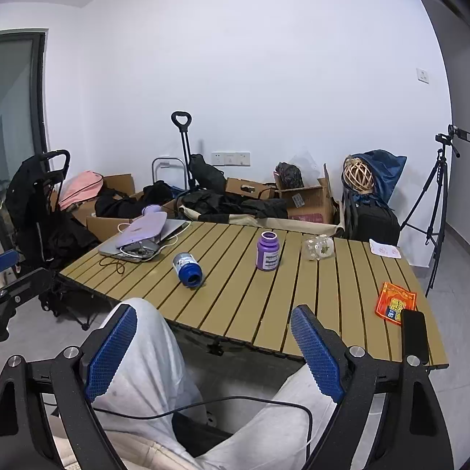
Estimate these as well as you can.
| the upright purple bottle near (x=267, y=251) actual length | 109 mm |
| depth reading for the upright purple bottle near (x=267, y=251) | 572 mm |
